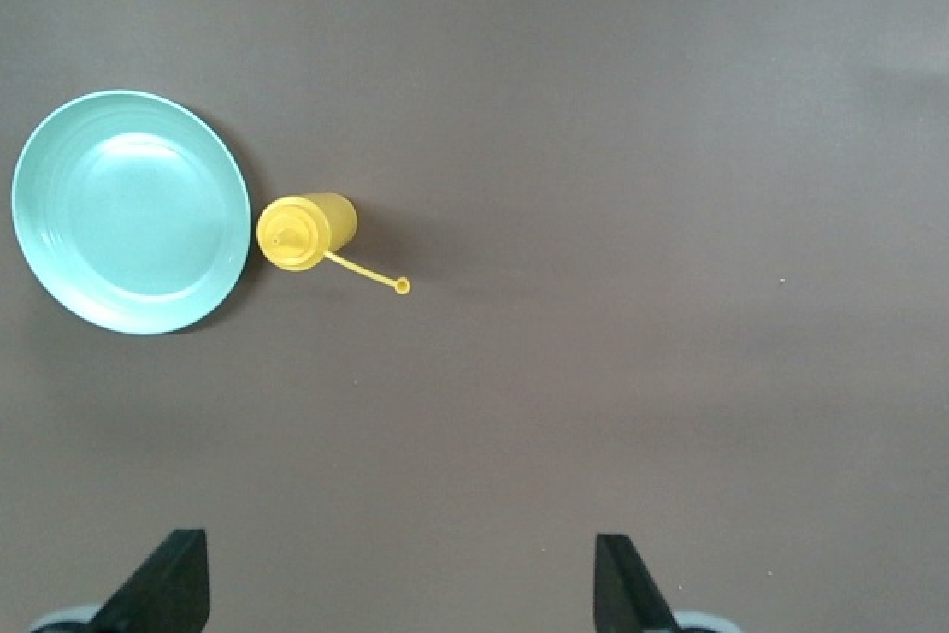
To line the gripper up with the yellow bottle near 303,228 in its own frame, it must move 8 cm up.
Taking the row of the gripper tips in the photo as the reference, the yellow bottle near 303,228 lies above it.
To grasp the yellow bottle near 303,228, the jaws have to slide left.
